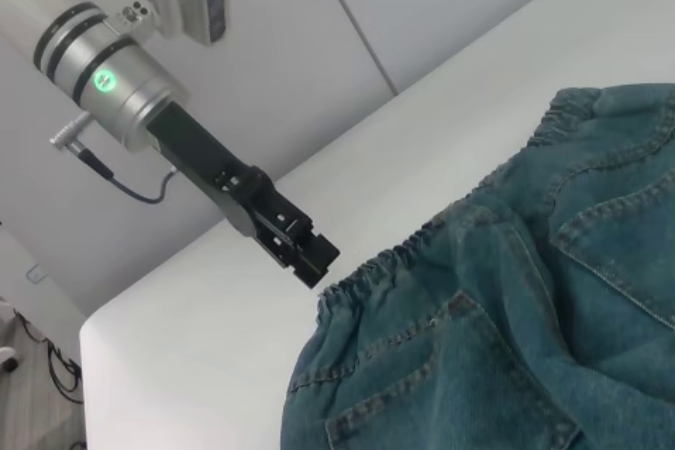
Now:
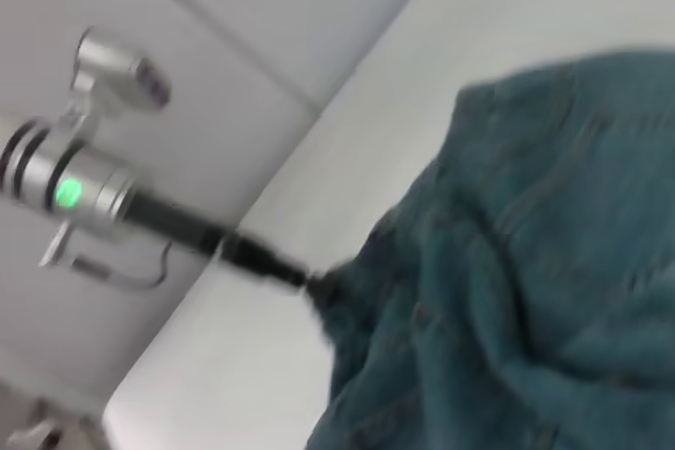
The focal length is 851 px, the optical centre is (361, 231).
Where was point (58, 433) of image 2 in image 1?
[17, 361]
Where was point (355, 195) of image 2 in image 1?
[408, 179]
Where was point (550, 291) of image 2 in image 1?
[605, 303]
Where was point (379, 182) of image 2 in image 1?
[437, 172]
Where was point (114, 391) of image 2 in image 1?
[96, 310]
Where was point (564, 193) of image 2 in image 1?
[646, 214]
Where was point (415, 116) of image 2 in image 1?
[492, 120]
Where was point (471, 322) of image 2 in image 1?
[507, 314]
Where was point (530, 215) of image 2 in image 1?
[602, 225]
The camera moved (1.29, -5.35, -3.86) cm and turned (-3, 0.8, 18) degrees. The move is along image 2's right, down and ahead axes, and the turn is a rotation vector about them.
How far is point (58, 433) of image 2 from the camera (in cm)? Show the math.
Match in image 1: (17, 361)
Lens distortion: small
Without the rotation = (17, 361) rotated by (3, -0.8, -18) degrees = (57, 418)
Parallax in y = 418 - 433 = -15 px
Pixels from centre = 418 - 231 = 187 px
Depth = (focal length × move down - pixels from centre × move ahead) / parallax = (851 × (-5.35) - 187 × (-3.86)) / (-15) = (-4552.85 - (-721.82)) / (-15) = -3831.03 / (-15) = 255.4 cm
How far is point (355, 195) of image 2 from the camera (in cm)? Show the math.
Match in image 1: (408, 179)
Lens distortion: small
Without the rotation = (408, 179) rotated by (3, -0.8, -18) degrees = (371, 125)
Parallax in y = 125 - 195 = -70 px
Pixels from centre = 125 - 231 = -106 px
Depth = (focal length × move down - pixels from centre × move ahead) / parallax = (851 × (-5.35) - (-106) × (-3.86)) / (-70) = (-4552.85 - 409.16) / (-70) = -4962.01 / (-70) = 70.9 cm
